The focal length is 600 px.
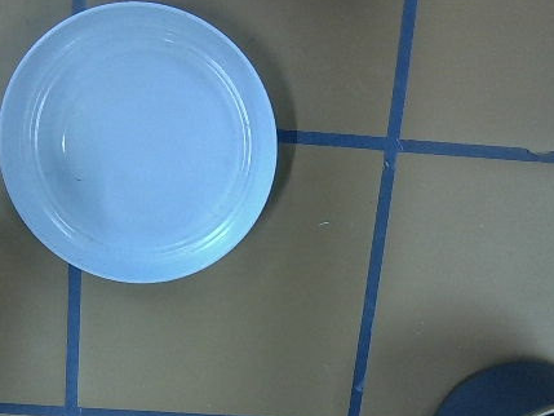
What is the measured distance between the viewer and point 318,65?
460 millimetres

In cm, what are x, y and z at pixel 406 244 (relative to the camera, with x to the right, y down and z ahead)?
(10.4, 3.0, 49.3)

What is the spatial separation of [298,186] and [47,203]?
0.194 m

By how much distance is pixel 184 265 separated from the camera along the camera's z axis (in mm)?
463

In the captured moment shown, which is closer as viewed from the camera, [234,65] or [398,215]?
[234,65]

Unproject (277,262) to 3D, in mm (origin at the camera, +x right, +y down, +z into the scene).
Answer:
(0, 44, 485)

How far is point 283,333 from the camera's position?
1.630 ft

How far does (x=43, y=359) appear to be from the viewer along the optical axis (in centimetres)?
48.0

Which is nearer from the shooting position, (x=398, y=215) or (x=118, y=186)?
(x=118, y=186)

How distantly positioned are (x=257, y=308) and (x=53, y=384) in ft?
0.602

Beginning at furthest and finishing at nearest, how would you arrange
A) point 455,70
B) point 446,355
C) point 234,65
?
point 446,355 > point 455,70 > point 234,65

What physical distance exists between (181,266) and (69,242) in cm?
8.8

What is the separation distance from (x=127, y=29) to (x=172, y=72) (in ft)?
0.143

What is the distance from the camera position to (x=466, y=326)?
0.511 m

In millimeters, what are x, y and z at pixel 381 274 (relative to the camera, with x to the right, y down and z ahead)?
(85, 54, 496)

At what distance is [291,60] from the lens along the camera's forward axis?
458mm

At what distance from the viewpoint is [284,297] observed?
1.611 feet

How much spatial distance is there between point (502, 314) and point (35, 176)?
39.3cm

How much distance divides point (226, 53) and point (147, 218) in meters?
0.138

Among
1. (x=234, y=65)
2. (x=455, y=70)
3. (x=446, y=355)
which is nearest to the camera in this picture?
(x=234, y=65)

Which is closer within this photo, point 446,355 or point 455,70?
point 455,70

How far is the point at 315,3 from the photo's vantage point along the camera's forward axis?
0.452 m

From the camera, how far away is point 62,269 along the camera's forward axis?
0.468 meters
